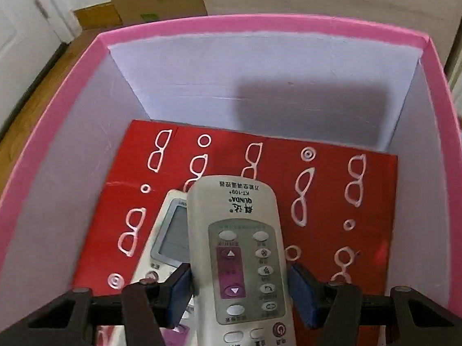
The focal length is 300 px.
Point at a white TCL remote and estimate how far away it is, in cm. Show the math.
Pixel: (243, 310)
Opposite edges: (192, 269), (285, 262)
Apparent span = sqrt((285 - 192)^2 + (269 - 262)^2) = 93 px
Physical span ≈ 4.1 cm
Depth = focal length * physical span / apparent span = 300 * 4.1 / 93 = 13.2 cm
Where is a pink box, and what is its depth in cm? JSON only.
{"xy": [348, 81], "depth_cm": 16.4}
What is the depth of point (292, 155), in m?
0.200
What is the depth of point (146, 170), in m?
0.208
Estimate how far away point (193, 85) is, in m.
0.204
